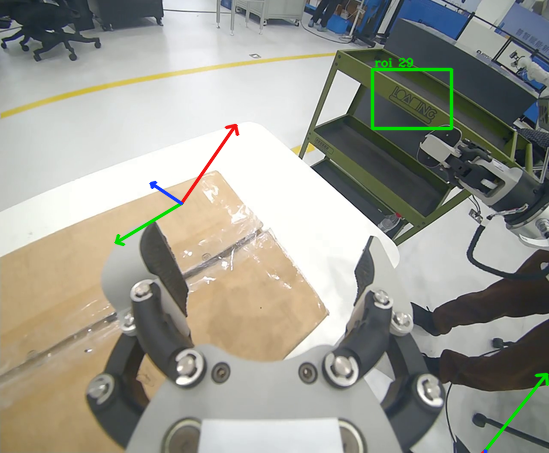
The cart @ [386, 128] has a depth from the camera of 1041 millimetres.
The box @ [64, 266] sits 195 millimetres from the camera.
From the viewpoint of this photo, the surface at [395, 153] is 1022 millimetres away.
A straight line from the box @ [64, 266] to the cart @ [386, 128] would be 1311 millimetres long.
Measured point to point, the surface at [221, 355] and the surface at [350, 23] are 5400 millimetres apart.
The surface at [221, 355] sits 62 millimetres from the camera.
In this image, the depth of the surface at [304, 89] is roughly 2160 millimetres.
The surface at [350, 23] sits 3522 millimetres from the camera.
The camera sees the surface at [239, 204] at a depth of 275 millimetres.
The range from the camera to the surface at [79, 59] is 1773 millimetres.
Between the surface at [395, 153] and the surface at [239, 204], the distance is 1073 millimetres.
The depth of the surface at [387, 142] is 1024 millimetres.
